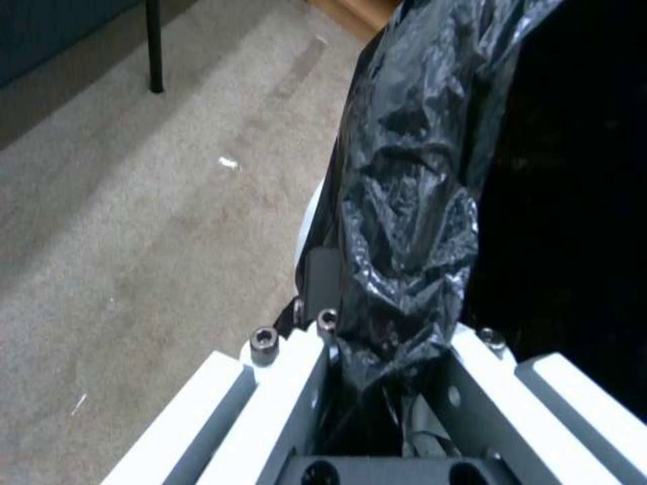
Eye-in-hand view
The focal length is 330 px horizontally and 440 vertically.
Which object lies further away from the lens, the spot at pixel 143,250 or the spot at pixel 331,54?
The spot at pixel 331,54
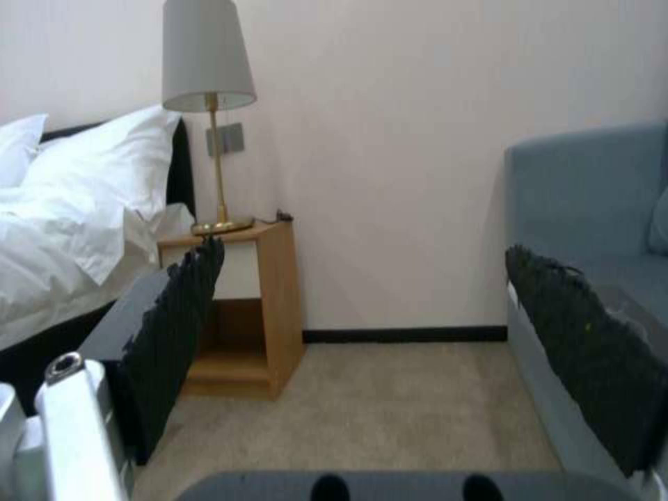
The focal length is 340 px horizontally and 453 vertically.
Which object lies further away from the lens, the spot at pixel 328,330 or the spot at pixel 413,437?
The spot at pixel 328,330
